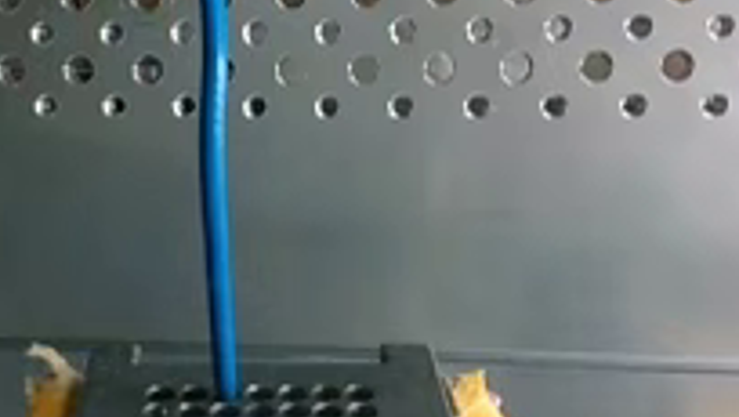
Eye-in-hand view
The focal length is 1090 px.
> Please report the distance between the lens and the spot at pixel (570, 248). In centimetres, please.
Its depth is about 30.5 centimetres.
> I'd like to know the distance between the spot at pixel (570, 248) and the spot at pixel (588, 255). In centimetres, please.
Estimated: 0.5 centimetres.
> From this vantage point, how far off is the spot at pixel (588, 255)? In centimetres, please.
That's 30.5 centimetres.
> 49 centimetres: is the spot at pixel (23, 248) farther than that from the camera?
No
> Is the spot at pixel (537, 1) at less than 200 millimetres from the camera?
No
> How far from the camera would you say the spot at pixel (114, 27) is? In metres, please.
It's about 0.302 metres away.
